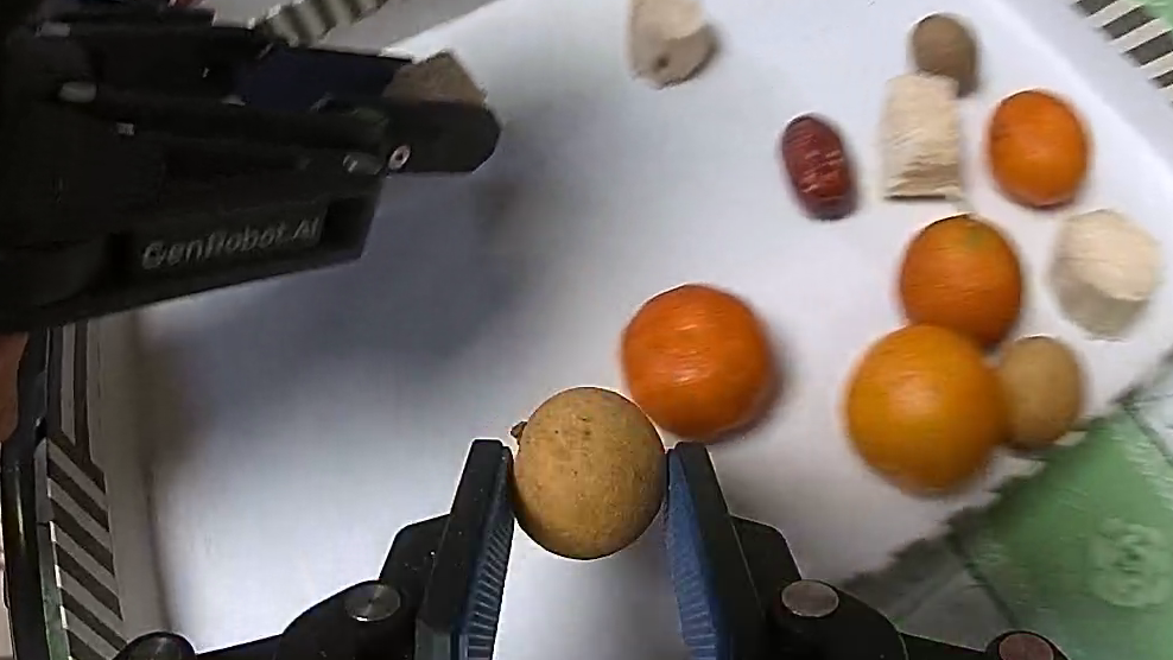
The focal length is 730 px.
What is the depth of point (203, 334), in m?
0.20
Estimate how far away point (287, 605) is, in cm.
15.4
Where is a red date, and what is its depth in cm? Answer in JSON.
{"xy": [817, 167], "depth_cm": 17.7}
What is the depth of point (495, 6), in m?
0.25
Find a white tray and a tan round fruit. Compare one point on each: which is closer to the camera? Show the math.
White tray: at (310, 413), depth ~ 18.3 cm
Tan round fruit: at (587, 473), depth ~ 10.9 cm
Comparison: 10.9 < 18.3
Answer: tan round fruit
